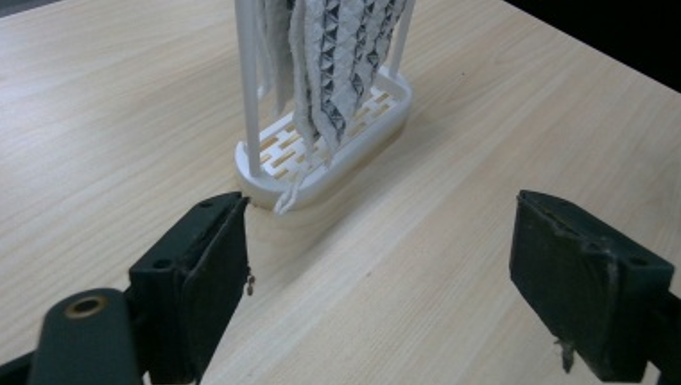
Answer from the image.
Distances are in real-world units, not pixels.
line length pixel (x=310, y=174) to pixel (x=448, y=131) - 14 centimeters
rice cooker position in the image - rice cooker not found
pixel (x=192, y=366) z-depth - 7 centimeters
